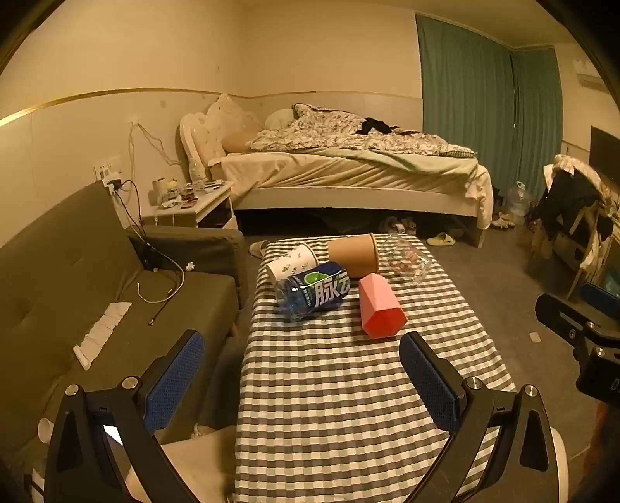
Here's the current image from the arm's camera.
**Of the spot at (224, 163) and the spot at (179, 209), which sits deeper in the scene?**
The spot at (224, 163)

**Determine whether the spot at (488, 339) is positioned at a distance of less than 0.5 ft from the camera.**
No

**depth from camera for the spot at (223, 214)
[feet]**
5 ft

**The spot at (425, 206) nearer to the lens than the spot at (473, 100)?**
Yes

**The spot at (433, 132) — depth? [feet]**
8 ft

